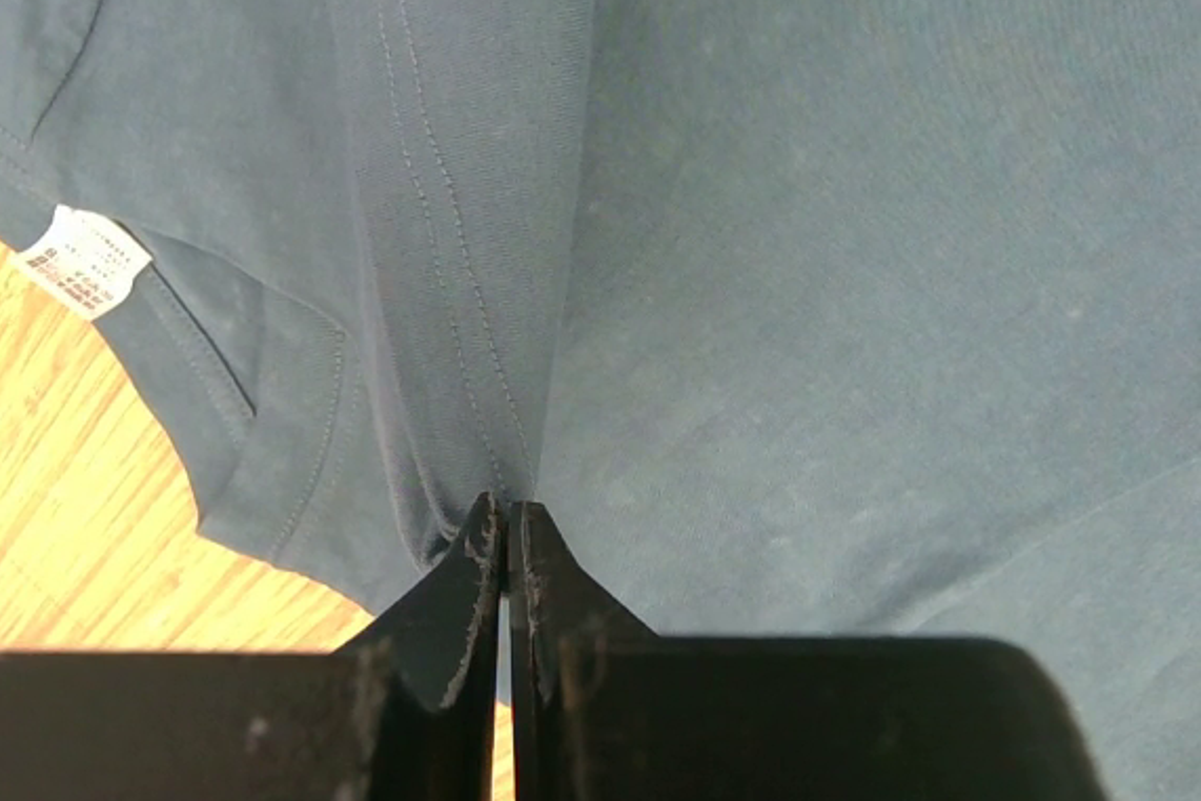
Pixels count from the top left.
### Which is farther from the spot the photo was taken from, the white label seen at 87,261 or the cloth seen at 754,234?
Looks like the white label.

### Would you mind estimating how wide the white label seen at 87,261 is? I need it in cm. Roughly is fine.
It's about 3 centimetres across.

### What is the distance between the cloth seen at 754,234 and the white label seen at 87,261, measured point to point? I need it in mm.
My estimate is 177 millimetres.

